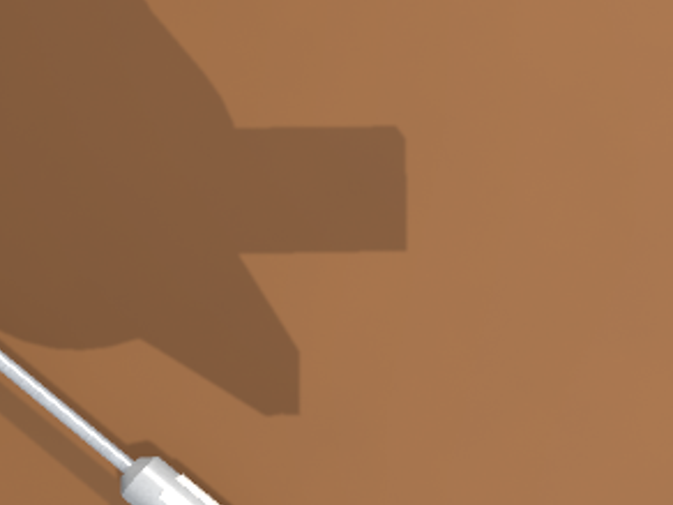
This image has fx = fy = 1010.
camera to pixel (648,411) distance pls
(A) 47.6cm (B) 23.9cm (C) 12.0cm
B
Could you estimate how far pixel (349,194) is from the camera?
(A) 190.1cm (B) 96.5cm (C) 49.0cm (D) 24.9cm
D
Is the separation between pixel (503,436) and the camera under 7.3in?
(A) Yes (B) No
B
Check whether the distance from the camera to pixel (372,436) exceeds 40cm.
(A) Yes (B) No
B
